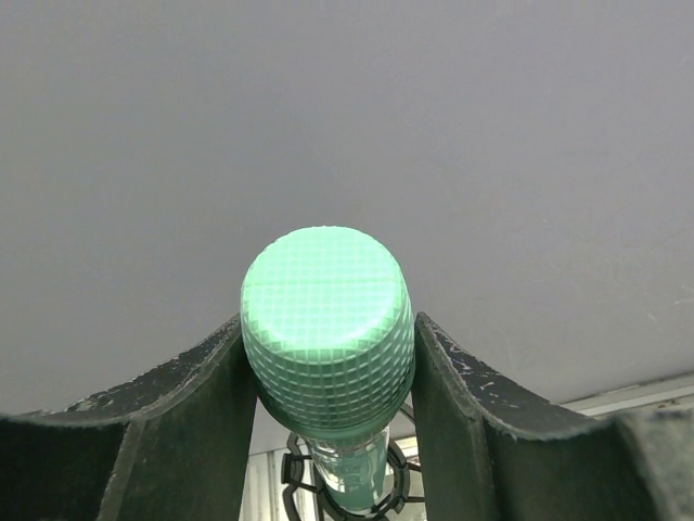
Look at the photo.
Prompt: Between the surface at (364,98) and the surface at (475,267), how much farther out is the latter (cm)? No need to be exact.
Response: 11 centimeters.

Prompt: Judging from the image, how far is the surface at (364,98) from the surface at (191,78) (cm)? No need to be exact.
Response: About 7 centimeters.

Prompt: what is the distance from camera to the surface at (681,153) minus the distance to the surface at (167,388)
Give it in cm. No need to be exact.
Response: The surface at (681,153) is 18 centimeters farther back.

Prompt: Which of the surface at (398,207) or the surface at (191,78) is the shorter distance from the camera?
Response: The surface at (191,78) is nearer the lens.

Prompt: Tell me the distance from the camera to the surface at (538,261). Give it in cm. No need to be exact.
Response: 33 centimeters, roughly.

